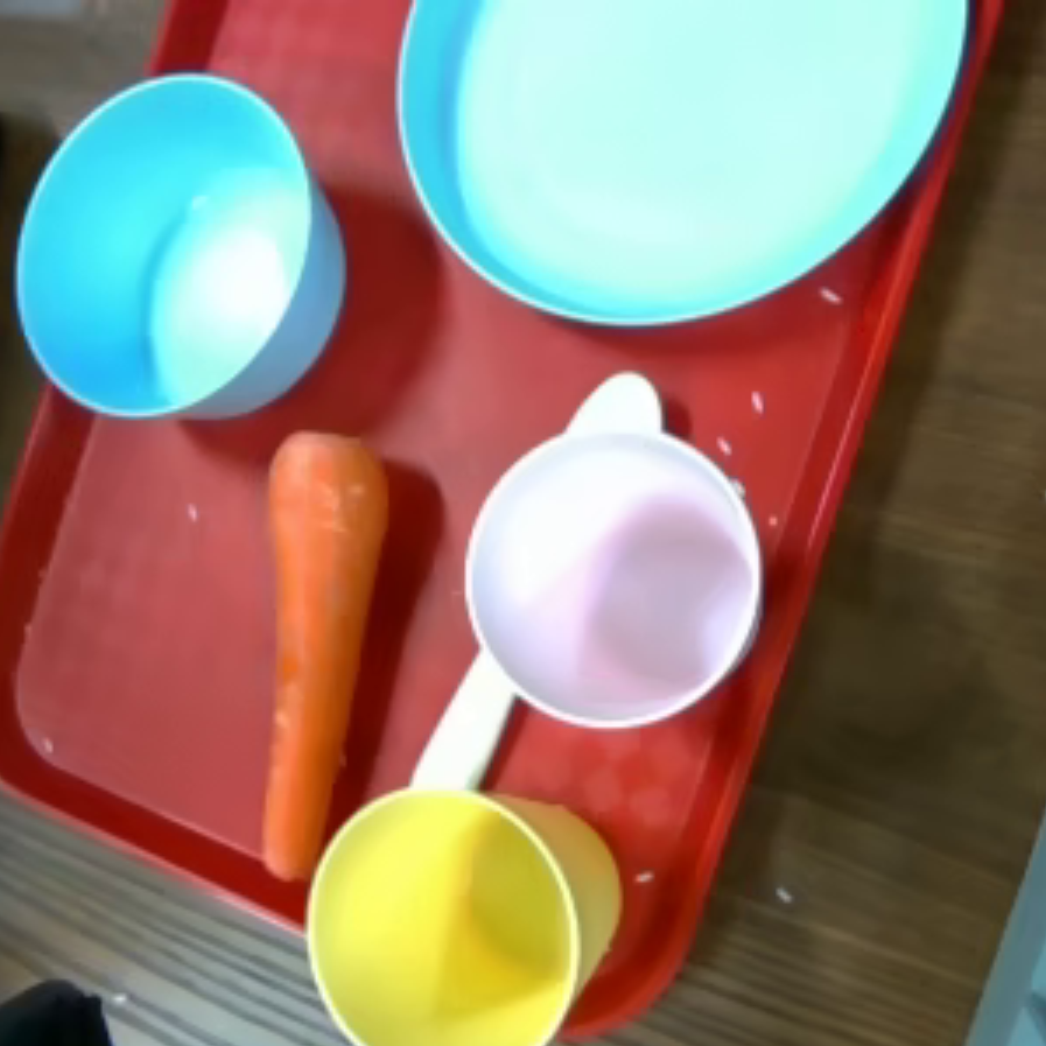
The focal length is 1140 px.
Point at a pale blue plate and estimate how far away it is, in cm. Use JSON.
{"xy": [659, 141], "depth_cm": 37.5}
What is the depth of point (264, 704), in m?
0.41
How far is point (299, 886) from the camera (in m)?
0.40
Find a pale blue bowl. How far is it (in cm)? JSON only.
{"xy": [176, 243], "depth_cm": 43.1}
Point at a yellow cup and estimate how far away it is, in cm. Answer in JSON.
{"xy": [463, 907], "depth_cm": 35.5}
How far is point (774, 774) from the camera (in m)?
0.35
